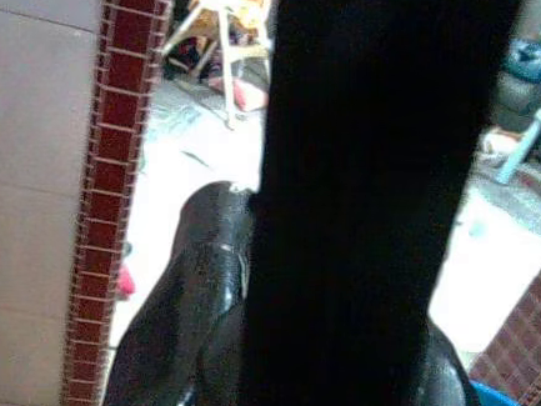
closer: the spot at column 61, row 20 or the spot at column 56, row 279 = spot at column 61, row 20
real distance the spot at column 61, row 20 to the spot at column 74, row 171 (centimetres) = 20.2
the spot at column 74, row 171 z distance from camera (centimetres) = 69.2
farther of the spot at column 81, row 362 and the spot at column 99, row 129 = spot at column 81, row 362
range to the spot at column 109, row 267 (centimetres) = 77.6
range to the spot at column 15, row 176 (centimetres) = 69.4
